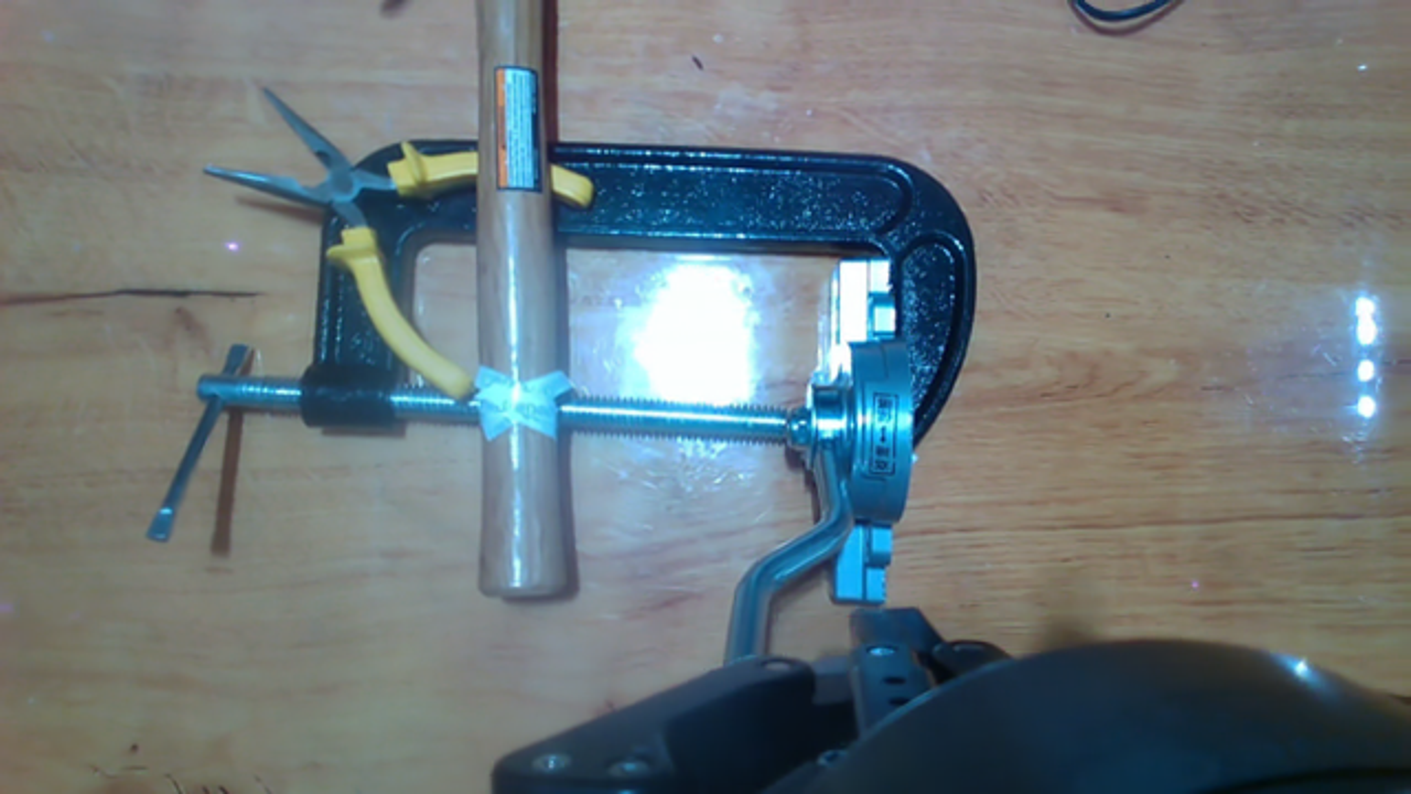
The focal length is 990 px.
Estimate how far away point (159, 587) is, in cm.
45.6
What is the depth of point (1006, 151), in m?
0.47
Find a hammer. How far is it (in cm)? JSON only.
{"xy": [525, 548], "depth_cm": 40.9}
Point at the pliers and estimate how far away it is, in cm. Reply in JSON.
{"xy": [424, 177], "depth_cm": 44.3}
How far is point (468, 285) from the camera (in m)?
0.47
